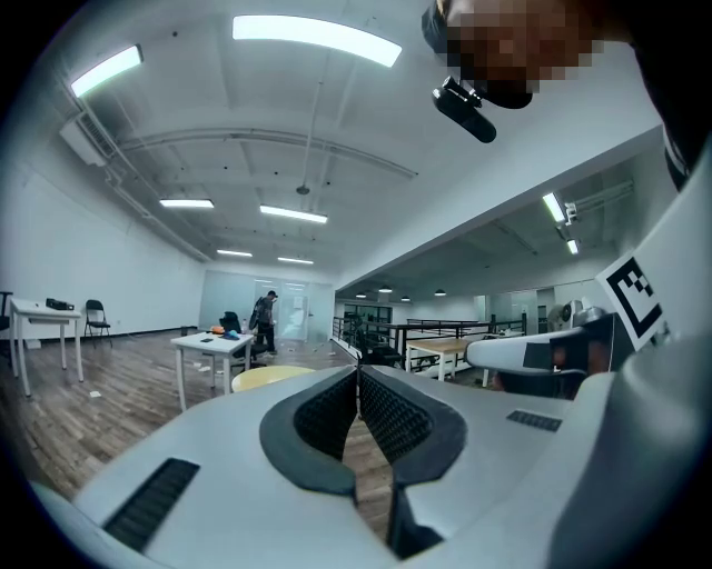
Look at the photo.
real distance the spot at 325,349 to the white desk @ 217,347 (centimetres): 424
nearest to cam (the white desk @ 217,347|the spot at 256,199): white desk @ 217,347
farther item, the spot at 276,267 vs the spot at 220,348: spot at 276,267
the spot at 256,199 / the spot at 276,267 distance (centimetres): 299
